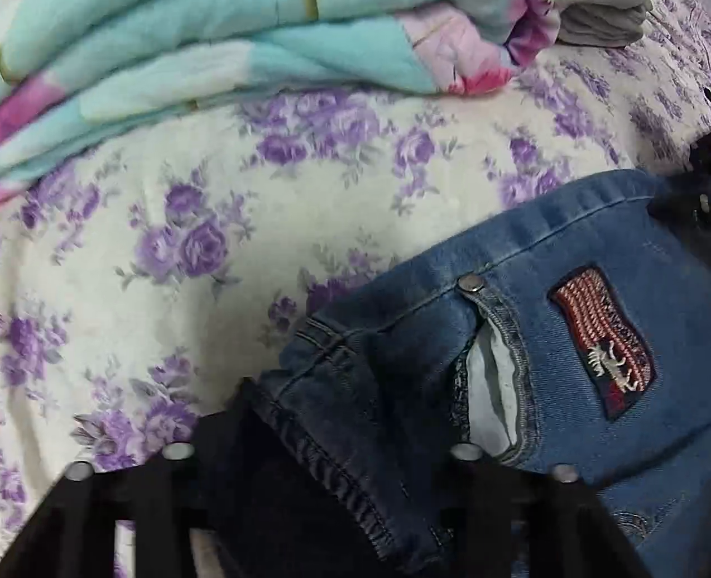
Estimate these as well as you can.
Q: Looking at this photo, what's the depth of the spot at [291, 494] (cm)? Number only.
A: 9.0
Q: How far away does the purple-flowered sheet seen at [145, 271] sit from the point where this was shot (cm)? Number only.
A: 11.8
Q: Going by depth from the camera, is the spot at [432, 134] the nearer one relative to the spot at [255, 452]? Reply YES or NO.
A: NO
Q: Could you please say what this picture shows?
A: It shows a blue denim garment with a stitched patch lying on a floral fabric, with dark gripper parts at the bottom edge and folded or bunched cloth at the top.
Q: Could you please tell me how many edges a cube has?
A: Twelve edges.
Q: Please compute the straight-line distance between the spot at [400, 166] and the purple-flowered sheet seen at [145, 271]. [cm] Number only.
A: 11.4
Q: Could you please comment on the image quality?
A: Slightly soft, but mostly clear.
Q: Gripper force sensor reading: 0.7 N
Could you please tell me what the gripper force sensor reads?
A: The gripper force sensor reads 0.7 N.
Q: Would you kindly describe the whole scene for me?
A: A piece of blue denim clothing lies on a pale fabric printed with purple flowers. Behind it is a bunched turquoise, white and pink cloth, with a bit of grey fabric near the top right. Dark gripper parts with round metallic-looking spots reach in from the bottom edge.
